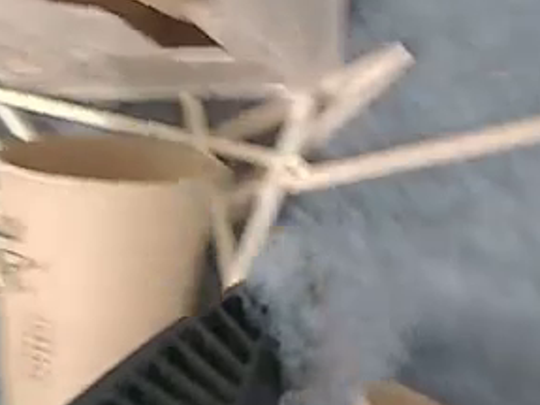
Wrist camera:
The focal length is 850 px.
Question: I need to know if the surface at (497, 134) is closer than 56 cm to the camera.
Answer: Yes.

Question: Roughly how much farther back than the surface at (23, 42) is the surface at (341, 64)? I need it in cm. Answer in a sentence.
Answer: Behind the surface at (23, 42), at a greater camera distance, sits the surface at (341, 64), by 4.9 cm.

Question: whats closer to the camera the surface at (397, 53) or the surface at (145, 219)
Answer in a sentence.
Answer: In this photo, of the surface at (397, 53) and the surface at (145, 219), the one closer to the camera is the surface at (145, 219).

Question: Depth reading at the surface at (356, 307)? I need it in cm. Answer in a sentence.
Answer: The image puts the surface at (356, 307) at a depth of 31.9 cm.

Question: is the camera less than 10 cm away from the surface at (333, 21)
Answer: No.

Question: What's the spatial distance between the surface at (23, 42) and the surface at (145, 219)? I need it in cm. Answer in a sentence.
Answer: The distance separating the surface at (23, 42) and the surface at (145, 219) is roughly 7.0 cm.

